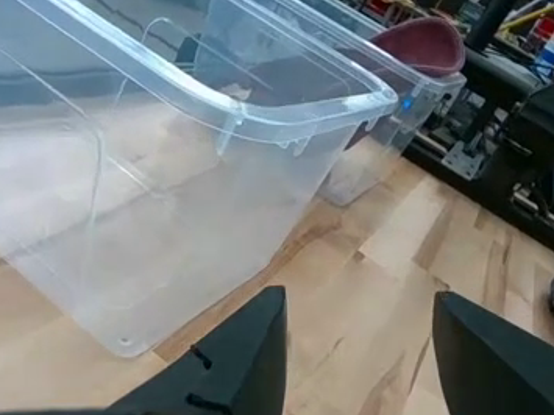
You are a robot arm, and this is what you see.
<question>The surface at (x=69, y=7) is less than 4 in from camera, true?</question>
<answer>no</answer>
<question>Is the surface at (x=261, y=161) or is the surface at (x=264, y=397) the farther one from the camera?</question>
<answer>the surface at (x=261, y=161)</answer>
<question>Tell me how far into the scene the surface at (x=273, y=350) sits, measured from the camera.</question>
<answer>3.2 in</answer>
